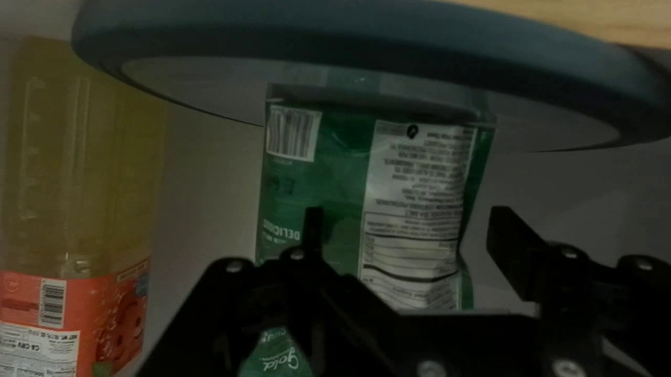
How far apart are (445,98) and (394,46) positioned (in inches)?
1.55

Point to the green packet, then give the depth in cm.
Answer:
(340,157), 15.7 cm

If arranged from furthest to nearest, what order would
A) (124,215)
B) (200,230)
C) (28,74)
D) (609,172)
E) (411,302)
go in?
(200,230), (609,172), (124,215), (28,74), (411,302)

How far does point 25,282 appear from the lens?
24.3 centimetres

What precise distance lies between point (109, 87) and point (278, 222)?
0.513ft

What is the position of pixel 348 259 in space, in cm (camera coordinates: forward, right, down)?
(16.3, 0.6, 3.0)

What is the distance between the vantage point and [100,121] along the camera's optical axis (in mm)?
241

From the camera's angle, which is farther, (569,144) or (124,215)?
(124,215)

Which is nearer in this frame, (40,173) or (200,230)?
(40,173)

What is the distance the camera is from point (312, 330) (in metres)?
0.103

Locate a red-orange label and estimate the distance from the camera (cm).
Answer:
(78, 314), 24.7 cm

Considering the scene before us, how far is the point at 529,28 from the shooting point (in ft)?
0.302

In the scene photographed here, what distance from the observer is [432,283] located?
163 millimetres

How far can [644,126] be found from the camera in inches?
5.20

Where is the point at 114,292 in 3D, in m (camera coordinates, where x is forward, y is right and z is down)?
(0.268, -0.153, 0.072)

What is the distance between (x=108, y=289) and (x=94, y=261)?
0.024 meters

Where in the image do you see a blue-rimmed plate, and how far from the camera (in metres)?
(367, 32), 0.090 metres

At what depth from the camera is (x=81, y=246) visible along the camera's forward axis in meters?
0.246

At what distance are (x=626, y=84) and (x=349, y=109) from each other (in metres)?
0.089

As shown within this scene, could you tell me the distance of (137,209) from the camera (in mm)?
278
